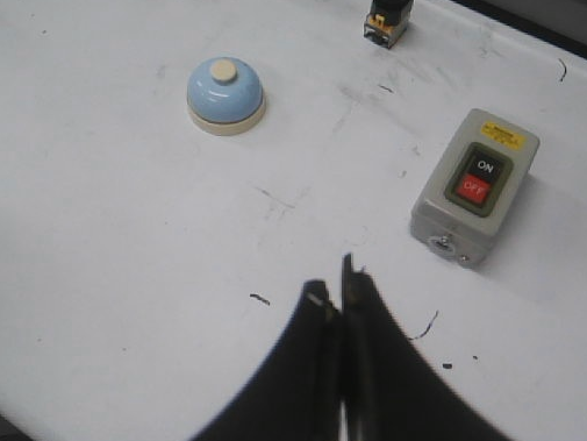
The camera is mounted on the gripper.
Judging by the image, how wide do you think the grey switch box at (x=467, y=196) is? 5.4 cm
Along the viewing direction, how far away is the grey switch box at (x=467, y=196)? 37.8 cm
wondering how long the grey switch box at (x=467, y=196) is 10.7 cm
